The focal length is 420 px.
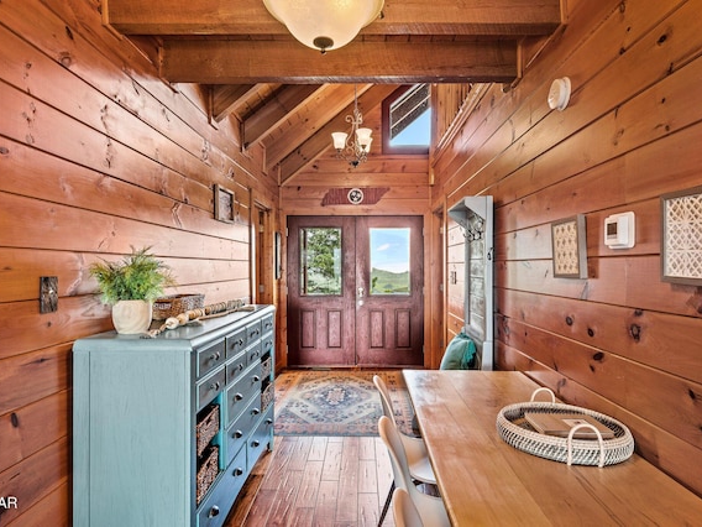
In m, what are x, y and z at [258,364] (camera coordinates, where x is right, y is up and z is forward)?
(-0.59, -0.65, 2.70)

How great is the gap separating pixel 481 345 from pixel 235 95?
7.92ft

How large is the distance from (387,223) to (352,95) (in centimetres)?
164

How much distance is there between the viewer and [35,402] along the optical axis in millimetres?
1394

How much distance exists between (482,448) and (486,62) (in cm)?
189

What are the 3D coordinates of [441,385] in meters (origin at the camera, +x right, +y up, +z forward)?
(0.41, -0.55, 1.88)

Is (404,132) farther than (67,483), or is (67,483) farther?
(404,132)

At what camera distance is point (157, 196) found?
2235mm

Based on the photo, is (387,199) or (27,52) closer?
(27,52)

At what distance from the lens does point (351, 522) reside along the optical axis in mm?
2176

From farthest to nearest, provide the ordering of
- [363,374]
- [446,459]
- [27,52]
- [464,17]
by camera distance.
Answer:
[363,374], [464,17], [27,52], [446,459]

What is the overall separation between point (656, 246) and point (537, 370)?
39.0 inches

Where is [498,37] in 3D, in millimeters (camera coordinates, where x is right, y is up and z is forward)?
(763, 1164, 2139)

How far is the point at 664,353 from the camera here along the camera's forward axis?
1096 mm

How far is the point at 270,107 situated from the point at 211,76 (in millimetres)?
1601

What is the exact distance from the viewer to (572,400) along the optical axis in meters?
1.59

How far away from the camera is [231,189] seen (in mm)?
3496

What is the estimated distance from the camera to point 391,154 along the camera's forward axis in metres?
5.50

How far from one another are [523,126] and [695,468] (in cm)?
166

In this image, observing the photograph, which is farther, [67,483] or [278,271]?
[278,271]

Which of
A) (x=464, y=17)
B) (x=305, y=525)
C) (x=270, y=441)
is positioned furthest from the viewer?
(x=270, y=441)

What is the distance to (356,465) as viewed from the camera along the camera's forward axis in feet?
9.18

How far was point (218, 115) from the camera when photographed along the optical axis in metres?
3.03
